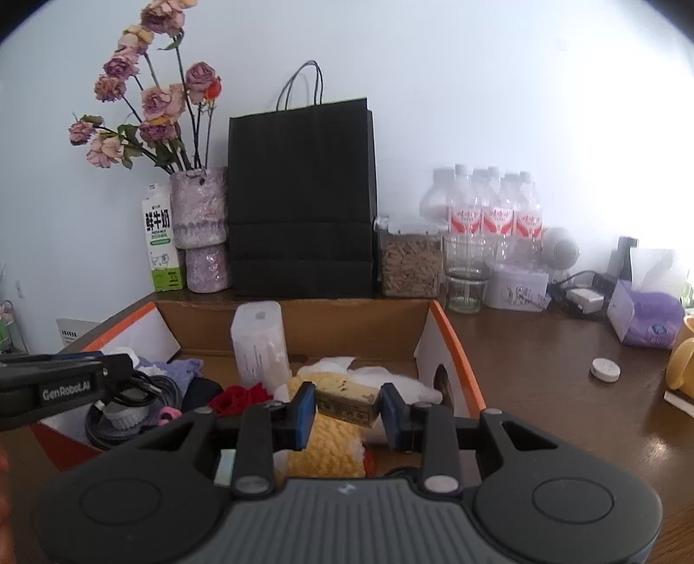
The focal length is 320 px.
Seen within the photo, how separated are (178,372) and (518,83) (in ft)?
2.337

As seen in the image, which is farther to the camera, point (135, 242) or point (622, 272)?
point (135, 242)

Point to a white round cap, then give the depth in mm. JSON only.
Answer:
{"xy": [604, 370], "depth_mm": 283}

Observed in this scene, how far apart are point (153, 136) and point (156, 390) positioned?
44.3cm

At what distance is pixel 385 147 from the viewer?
54.1cm

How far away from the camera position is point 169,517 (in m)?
0.041

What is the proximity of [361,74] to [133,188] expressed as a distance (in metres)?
0.613

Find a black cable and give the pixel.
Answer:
(130, 404)

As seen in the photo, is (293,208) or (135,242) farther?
(135,242)

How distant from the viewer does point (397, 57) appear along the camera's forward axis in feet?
1.506

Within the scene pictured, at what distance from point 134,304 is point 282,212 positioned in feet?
1.187

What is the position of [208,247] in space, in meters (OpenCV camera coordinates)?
(-0.264, -0.124, 0.565)

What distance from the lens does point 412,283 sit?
0.521 meters

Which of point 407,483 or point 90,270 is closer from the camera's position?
point 407,483

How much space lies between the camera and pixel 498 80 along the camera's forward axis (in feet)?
1.448

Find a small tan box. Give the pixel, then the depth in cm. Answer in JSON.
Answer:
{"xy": [347, 401], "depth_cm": 13.1}

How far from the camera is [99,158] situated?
39.8 cm

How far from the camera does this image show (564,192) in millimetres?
499

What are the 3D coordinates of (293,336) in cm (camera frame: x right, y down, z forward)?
(-5.8, 2.5, 34.7)

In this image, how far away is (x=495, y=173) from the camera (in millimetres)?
497

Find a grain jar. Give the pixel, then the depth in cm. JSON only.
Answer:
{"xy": [410, 260], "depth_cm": 50.7}

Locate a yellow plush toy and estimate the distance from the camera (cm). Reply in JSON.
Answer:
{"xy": [325, 451], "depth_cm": 16.9}
